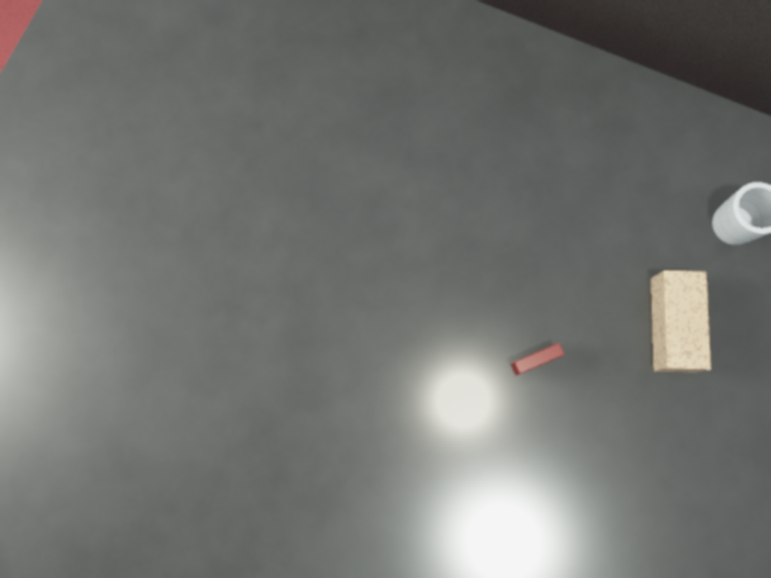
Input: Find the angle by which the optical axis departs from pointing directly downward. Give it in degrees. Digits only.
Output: 11
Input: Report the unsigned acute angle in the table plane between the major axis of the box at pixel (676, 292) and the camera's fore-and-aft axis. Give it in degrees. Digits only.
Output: 6
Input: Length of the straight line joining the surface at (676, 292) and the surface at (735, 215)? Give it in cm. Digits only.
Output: 9.8
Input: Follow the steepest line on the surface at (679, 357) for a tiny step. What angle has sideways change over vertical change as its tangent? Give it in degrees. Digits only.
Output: 90
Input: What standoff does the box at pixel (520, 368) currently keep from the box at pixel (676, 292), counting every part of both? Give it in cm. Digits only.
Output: 10.1
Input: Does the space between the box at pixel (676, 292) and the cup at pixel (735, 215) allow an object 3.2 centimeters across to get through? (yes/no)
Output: Yes.
